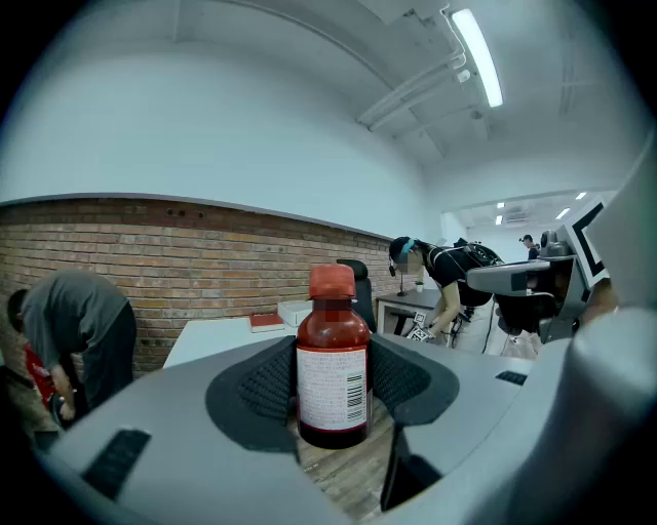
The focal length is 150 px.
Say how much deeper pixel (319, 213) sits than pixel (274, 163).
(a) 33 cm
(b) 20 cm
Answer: b
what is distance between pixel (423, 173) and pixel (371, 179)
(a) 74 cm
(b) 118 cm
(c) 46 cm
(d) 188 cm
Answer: d
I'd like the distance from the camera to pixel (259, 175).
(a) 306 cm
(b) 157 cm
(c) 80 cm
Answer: c
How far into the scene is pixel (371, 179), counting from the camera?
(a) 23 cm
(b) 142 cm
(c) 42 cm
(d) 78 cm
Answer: b
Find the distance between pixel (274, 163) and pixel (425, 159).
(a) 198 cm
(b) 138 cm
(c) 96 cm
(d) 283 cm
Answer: d
